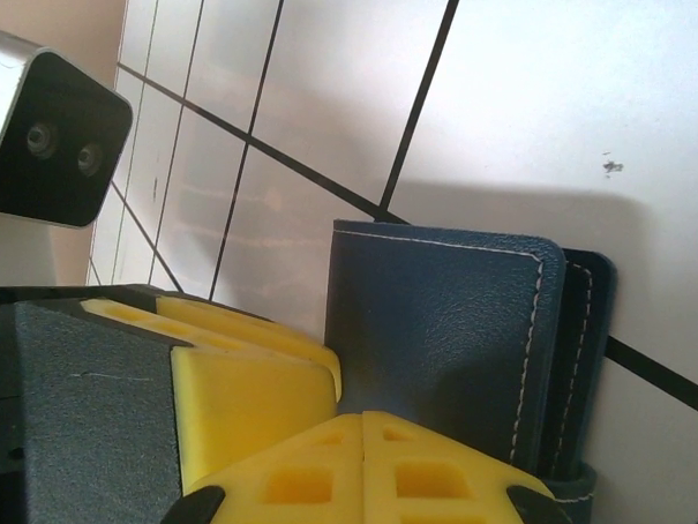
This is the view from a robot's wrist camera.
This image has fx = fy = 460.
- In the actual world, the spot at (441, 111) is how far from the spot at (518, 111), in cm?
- 2.4 centimetres
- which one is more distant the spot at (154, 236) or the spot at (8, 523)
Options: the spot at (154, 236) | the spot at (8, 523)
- the spot at (154, 236)
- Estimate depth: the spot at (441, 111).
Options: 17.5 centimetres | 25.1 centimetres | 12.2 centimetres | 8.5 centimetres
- 12.2 centimetres
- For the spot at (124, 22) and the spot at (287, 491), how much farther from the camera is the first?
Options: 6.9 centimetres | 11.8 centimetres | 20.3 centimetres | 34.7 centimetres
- 34.7 centimetres
